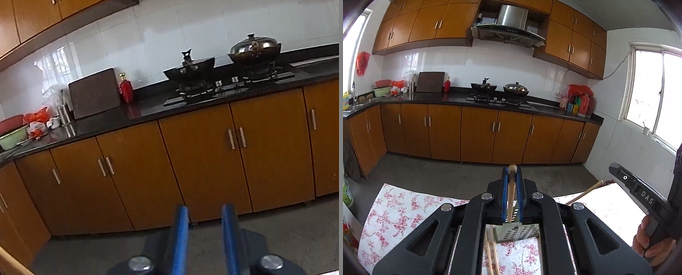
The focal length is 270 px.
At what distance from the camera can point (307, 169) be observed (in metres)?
1.31

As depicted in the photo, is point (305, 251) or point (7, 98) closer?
point (305, 251)

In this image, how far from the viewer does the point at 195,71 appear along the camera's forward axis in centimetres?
142.0

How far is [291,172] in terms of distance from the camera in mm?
1332

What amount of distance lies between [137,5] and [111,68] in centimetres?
48.8

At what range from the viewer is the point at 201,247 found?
1.41 meters

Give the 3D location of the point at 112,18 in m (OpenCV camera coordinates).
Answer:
(-0.436, -0.863, 1.811)

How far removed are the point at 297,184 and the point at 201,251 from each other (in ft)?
2.12

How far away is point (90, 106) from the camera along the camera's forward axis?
1.97m

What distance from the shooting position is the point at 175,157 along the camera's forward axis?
142.4 cm

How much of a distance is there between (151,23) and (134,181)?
1.07m

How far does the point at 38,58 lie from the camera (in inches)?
80.41

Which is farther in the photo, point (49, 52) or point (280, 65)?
point (49, 52)

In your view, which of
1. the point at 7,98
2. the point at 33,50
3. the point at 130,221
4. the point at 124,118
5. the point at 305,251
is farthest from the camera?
the point at 7,98

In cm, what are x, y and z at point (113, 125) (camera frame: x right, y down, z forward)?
(-30.9, -6.8, 145.7)

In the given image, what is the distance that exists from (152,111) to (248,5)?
3.176 ft

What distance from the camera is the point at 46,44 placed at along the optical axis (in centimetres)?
195.9

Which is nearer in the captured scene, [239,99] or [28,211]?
[239,99]

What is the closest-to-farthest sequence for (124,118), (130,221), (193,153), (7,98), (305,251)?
1. (305,251)
2. (193,153)
3. (124,118)
4. (130,221)
5. (7,98)

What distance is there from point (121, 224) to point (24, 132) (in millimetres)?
1139

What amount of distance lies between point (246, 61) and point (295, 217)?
0.92 metres

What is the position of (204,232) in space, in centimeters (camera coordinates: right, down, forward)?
(19.6, 56.5, 152.4)

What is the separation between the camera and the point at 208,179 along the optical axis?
1436 millimetres
